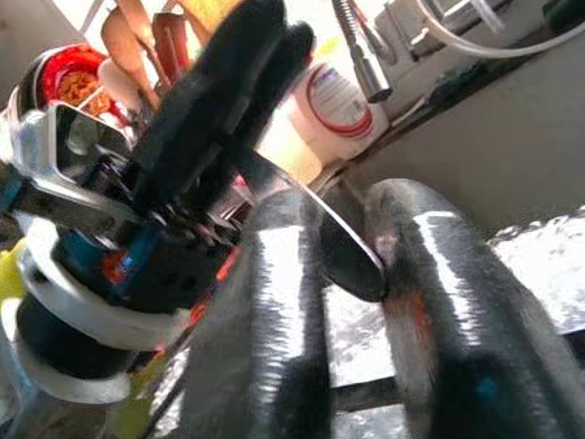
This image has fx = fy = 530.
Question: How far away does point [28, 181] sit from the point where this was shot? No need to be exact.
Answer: 16 cm

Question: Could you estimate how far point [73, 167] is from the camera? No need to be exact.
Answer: 21 cm

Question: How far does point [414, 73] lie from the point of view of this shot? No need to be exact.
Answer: 67 cm

